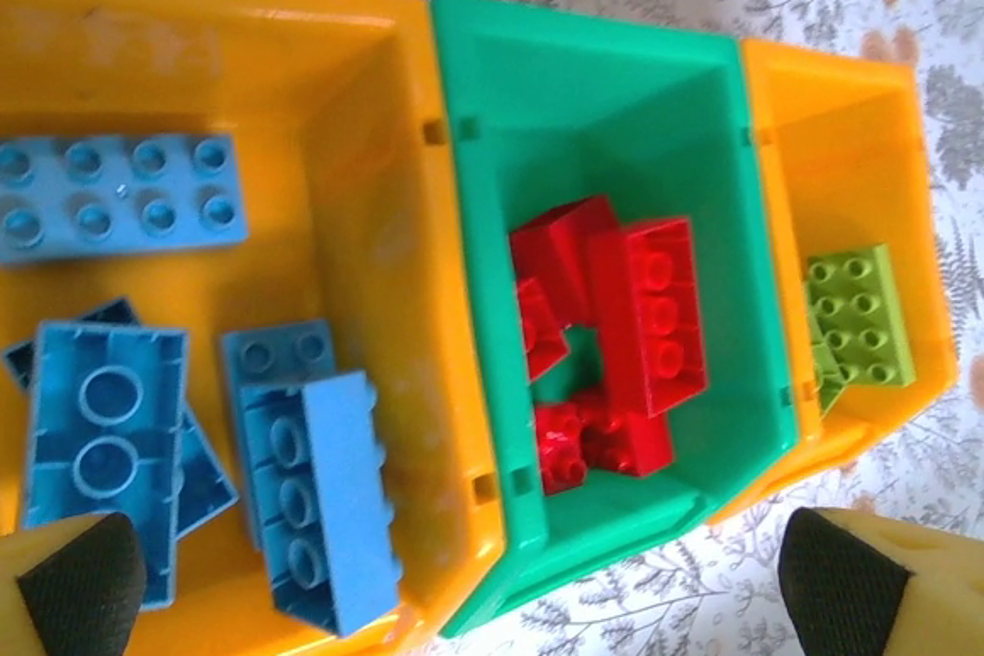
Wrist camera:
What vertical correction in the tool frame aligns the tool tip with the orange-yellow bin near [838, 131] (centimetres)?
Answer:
up 1.1
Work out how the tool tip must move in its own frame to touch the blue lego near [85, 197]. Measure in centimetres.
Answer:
left 9.6, up 2.2, forward 9.6
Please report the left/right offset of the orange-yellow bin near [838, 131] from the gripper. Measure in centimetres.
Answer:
right 17.8
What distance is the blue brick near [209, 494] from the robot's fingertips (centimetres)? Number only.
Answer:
10.9
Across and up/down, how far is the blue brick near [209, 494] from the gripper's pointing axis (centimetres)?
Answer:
left 6.7, down 5.3
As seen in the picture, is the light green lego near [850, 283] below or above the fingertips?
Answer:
above
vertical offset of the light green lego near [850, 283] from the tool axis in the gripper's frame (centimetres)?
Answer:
down 4.9
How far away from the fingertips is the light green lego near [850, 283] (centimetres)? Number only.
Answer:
27.1
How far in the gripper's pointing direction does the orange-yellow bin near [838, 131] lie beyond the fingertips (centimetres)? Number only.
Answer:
23.7
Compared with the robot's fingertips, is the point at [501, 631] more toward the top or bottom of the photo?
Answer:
bottom
